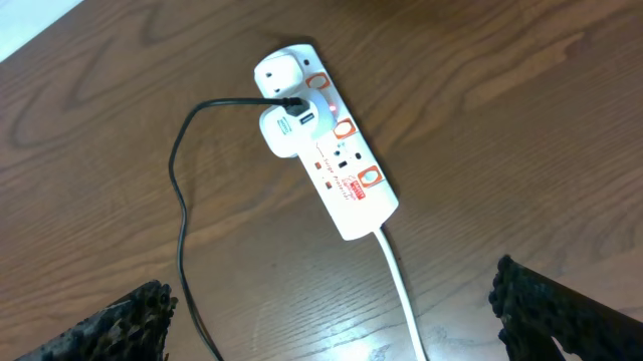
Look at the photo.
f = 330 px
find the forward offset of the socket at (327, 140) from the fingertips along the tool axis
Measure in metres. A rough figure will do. The socket at (327, 140): 0.24 metres.
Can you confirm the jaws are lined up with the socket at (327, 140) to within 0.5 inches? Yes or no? no
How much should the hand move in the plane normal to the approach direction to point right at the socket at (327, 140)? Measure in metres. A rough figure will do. Go 0.01 metres right and 0.03 metres down.
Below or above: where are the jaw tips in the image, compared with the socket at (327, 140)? The jaw tips appear below the socket at (327, 140) in the image.
